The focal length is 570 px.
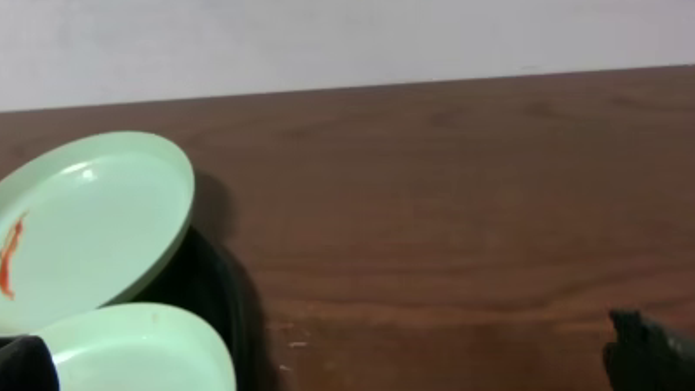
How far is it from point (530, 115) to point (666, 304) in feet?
0.773

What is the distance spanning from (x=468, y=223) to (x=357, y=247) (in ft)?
0.258

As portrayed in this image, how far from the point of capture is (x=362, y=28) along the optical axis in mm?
574

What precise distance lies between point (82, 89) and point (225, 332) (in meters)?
0.457

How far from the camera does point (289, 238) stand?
40.2 cm

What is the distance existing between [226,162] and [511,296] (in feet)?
0.907

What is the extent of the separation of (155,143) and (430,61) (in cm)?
30.3

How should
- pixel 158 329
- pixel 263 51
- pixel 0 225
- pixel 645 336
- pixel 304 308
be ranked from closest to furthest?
pixel 645 336, pixel 158 329, pixel 304 308, pixel 0 225, pixel 263 51

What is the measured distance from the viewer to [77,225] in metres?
0.398

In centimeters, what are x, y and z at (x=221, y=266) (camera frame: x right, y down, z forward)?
(-7.7, 4.3, 34.4)

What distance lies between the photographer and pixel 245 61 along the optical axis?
0.606 metres

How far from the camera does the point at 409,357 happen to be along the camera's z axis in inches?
12.08

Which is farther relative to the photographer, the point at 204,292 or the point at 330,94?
the point at 330,94

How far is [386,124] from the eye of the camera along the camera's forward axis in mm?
528

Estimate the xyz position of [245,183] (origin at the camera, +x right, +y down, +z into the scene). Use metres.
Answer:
(-0.085, -0.010, 0.468)

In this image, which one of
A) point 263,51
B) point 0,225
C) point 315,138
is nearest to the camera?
point 0,225

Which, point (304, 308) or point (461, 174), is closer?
point (304, 308)

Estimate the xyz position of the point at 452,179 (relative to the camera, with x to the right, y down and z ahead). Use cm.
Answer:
(8.1, -1.3, 44.1)

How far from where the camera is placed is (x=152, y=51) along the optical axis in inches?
23.91

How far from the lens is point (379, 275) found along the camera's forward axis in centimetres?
36.0

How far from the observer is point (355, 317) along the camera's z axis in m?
0.334

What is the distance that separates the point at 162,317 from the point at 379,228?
0.528 feet

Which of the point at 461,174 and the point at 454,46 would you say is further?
the point at 454,46
